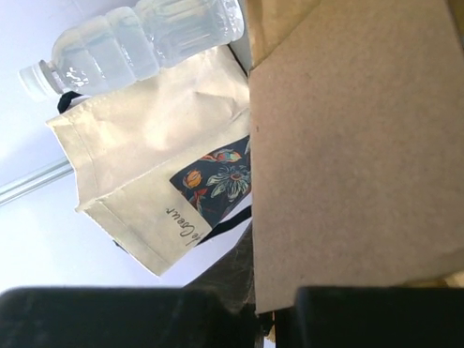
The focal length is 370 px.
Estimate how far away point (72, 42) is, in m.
0.312
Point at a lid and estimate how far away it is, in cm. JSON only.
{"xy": [35, 82], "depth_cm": 31.8}
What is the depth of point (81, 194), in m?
0.461
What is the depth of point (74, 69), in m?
0.321
